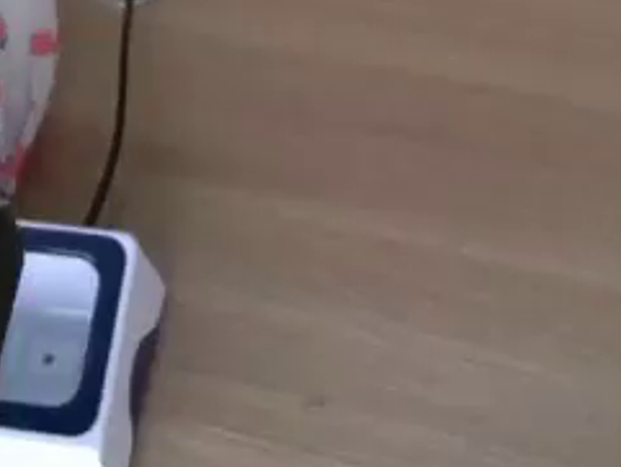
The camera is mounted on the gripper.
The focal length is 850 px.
**Compute the depth of the spot at pixel column 287, row 24 in camera coordinates. Tell me briefly.**
Roughly 52 cm from the viewpoint.

**Taking depth into account, what's the distance between the spot at pixel column 137, row 326 and the spot at pixel column 119, row 76? Tell me briefly.**
Somewhere around 18 cm.

**Find out if the spot at pixel column 179, row 419 is farther than 100 cm from the camera
Answer yes or no.**
no

**The spot at pixel column 387, row 279 and the spot at pixel column 287, row 24: distance? Tell me briefly.**
Just about 18 cm.

**distance camera the spot at pixel column 426, row 138
Tell me briefly.**
About 49 cm.

